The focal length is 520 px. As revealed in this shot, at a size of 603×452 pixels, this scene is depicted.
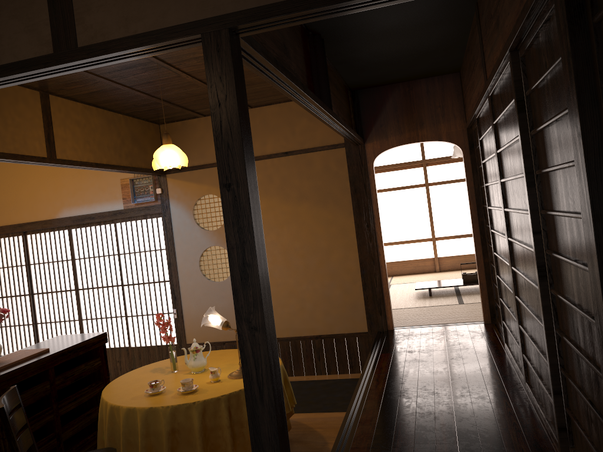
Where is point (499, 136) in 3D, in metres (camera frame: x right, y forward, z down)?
(1.28, 3.38, -0.48)

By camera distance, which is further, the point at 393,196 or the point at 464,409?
the point at 393,196

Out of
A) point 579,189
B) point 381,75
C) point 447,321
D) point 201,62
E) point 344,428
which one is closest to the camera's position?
point 579,189

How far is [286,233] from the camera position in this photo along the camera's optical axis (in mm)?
5804

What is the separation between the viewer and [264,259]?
1.87 metres

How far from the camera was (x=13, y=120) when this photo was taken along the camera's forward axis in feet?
12.9

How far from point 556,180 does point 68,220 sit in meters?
5.82

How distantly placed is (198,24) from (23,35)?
73 centimetres

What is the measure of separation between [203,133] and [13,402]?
142 inches

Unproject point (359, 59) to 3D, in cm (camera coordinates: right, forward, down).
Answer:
(49, 442, -129)

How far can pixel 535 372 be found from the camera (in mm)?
3048

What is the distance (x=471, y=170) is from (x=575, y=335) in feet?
10.8

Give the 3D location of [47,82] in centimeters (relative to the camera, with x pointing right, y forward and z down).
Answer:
(-198, 408, -101)

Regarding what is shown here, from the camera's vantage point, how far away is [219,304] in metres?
6.01

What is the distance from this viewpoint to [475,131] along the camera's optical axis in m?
5.22

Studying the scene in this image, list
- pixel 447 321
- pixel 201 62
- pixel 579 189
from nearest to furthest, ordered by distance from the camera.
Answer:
pixel 579 189 → pixel 201 62 → pixel 447 321

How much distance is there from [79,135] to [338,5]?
364cm

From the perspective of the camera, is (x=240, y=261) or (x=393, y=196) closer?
(x=240, y=261)

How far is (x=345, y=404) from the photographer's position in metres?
4.77

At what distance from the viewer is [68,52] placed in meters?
1.95

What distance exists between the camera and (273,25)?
1.84 metres

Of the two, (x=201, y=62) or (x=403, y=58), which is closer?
(x=201, y=62)

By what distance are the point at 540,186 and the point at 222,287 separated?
13.7 feet
